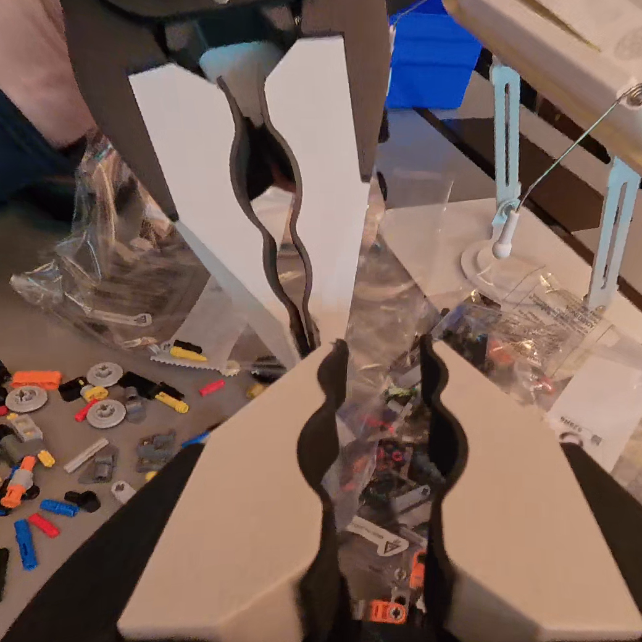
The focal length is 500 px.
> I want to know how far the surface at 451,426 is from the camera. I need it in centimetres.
9.5 centimetres.
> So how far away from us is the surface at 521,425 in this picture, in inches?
3.6 inches.
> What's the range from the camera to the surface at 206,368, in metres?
0.318 metres.
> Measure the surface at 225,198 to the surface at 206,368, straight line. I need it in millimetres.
178 millimetres.
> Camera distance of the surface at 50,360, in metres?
0.316 metres.
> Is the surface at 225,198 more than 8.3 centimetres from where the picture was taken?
Yep.
